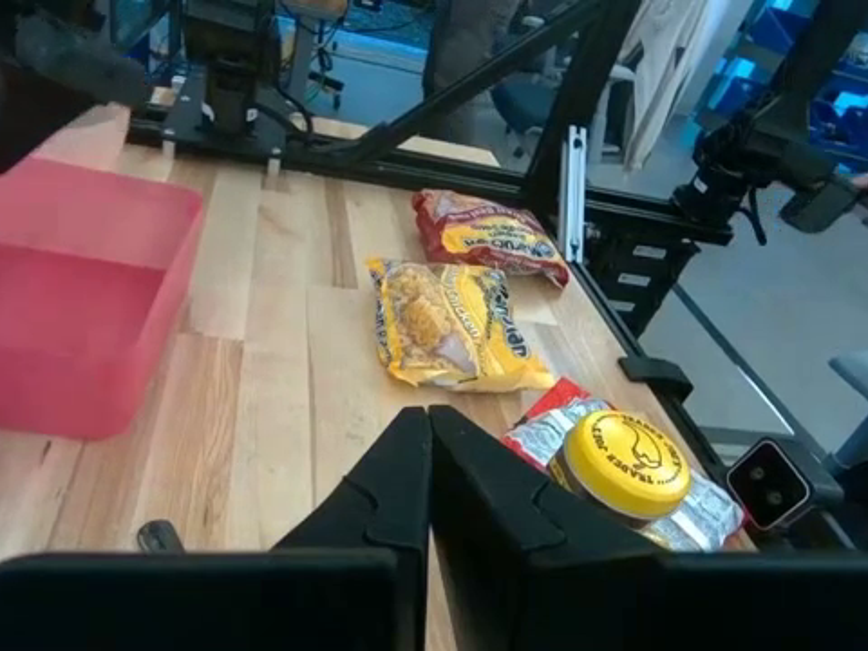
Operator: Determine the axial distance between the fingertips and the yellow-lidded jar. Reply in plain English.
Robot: About 102 mm, forward only.
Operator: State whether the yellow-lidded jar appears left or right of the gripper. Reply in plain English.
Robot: Right, I think.
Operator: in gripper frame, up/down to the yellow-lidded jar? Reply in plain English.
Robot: Roughly 71 mm down.
